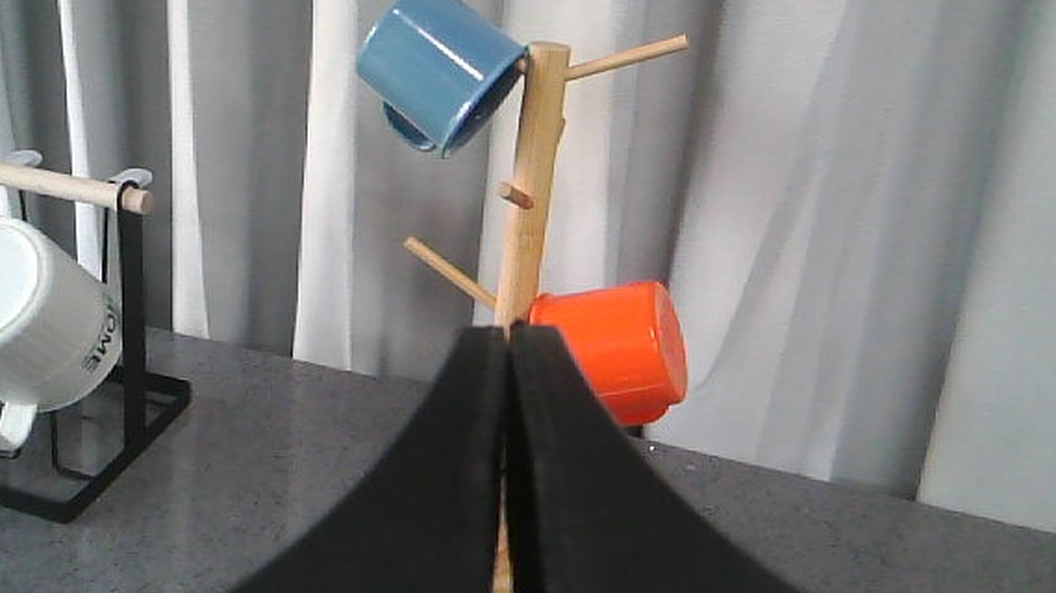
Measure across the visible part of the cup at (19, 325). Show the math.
Real size ≈ 12.4 cm
Edge pixels: (19, 221), (19, 447)
Size in pixels = 447 − 221 = 226 px
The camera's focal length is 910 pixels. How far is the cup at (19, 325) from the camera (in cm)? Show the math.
Depth = focal length × real size ÷ size in pixels = 910 × 12.4 ÷ 226 = 49.9 cm
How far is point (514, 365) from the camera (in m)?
0.100
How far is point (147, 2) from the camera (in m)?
0.673
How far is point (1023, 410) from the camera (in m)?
0.571
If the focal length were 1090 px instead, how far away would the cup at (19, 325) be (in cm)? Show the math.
Depth = focal length × real size ÷ size in pixels = 1090 × 12.4 ÷ 226 = 59.8 cm
